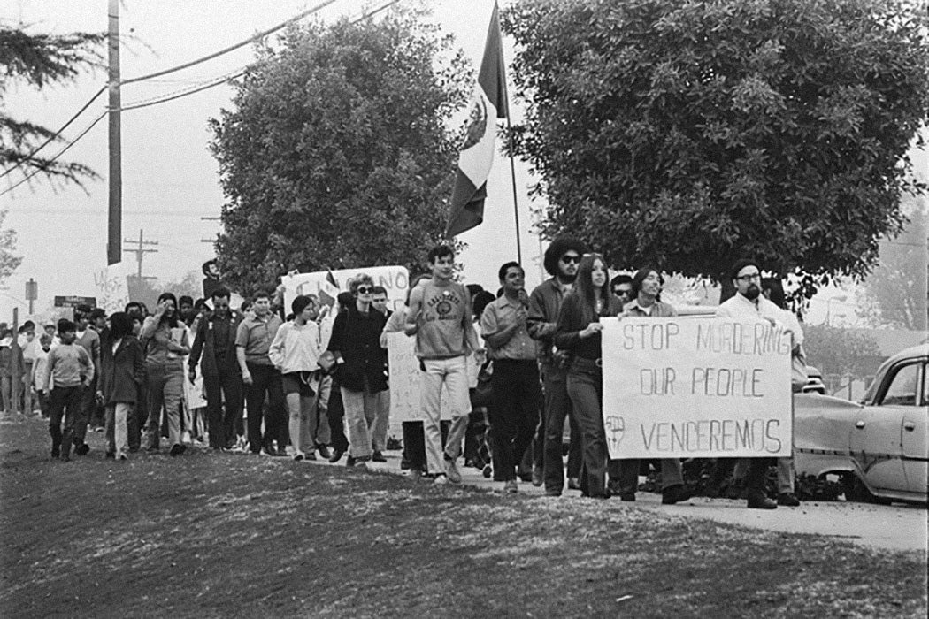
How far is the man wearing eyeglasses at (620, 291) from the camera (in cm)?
1307.8
